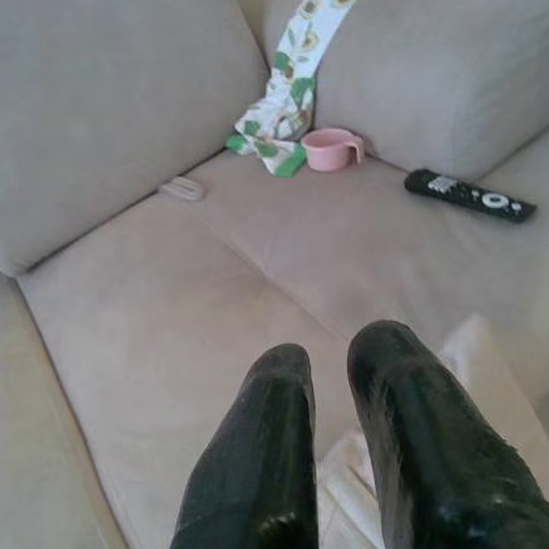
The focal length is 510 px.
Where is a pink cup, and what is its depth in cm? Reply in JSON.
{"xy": [329, 147], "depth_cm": 74.6}
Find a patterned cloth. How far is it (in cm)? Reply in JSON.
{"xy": [276, 122], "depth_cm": 85.7}
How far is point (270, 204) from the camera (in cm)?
76.6
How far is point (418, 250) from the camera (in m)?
0.622
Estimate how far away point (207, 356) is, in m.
0.603
